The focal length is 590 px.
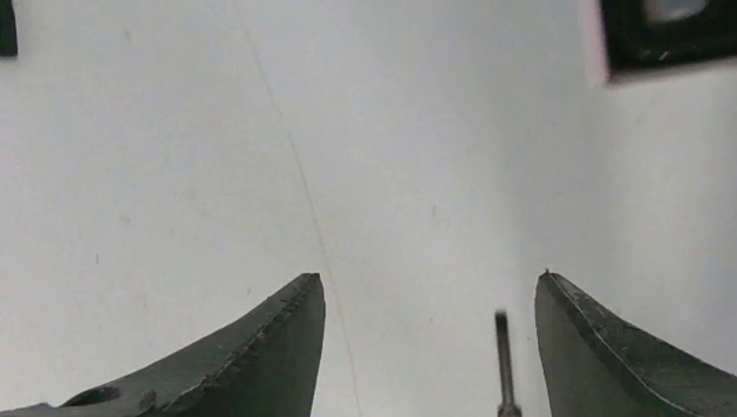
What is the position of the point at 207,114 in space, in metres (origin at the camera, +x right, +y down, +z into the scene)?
(-0.084, -0.050, 0.325)

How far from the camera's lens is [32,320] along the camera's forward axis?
0.416 metres

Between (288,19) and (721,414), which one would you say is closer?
(721,414)

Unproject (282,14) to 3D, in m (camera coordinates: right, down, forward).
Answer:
(-0.041, -0.095, 0.294)

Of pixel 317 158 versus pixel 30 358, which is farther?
pixel 30 358

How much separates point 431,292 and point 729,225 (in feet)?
0.499

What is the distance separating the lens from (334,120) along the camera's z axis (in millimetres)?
304

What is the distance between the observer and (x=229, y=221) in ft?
1.125

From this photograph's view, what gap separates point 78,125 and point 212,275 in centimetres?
11.2

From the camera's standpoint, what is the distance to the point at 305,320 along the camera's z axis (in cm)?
12.4

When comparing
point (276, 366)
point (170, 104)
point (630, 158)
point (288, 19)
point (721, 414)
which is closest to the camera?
point (721, 414)

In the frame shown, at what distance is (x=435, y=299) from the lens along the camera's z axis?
1.051 feet

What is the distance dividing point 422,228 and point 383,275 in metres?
0.036

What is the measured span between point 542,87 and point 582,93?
18 mm

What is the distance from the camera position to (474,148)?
0.939 ft

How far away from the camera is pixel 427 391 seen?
0.341 metres

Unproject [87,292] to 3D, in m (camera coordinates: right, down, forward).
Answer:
(-0.177, 0.054, 0.393)

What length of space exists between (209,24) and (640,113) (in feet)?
0.704

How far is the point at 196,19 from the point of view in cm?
30.9

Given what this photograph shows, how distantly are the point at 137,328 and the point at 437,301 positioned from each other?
0.198m

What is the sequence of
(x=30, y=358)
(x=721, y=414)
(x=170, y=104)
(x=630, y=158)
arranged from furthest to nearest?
(x=30, y=358), (x=170, y=104), (x=630, y=158), (x=721, y=414)

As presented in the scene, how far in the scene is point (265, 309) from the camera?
0.115m

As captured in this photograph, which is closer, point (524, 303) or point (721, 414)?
point (721, 414)
